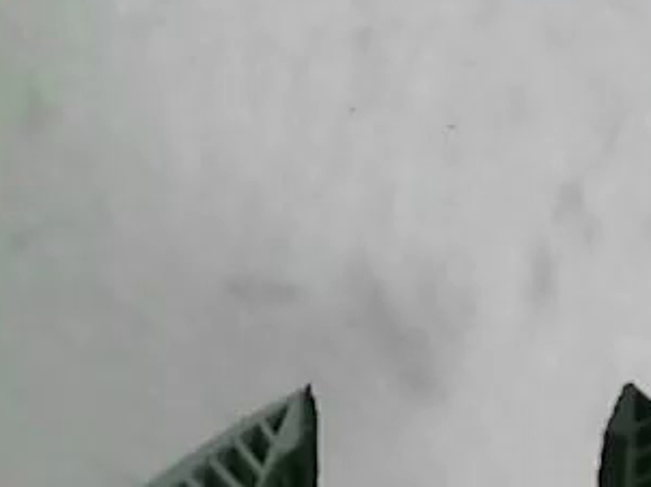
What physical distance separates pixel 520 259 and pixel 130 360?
3.10 inches

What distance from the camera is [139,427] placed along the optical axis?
19.2 cm

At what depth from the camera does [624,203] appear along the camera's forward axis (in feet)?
0.586

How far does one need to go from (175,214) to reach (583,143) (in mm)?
81

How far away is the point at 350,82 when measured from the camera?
19.3 centimetres

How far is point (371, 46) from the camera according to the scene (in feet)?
0.632

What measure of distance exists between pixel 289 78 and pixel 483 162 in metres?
0.042

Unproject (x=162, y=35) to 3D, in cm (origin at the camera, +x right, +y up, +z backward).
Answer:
(-3.3, 4.3, -20.3)

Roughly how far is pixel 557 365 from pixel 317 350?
4.5cm

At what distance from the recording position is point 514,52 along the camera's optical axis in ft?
0.613

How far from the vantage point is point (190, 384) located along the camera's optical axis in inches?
7.53

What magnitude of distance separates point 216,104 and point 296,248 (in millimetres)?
34

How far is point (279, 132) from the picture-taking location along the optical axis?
19.4cm

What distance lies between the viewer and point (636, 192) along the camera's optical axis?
0.179 m

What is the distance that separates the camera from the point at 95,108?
203 mm

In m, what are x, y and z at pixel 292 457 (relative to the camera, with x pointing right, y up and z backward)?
(-0.004, -0.027, -0.121)

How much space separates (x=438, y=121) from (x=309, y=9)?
0.116 feet

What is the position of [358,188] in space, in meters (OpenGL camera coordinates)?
(0.007, 0.011, -0.189)
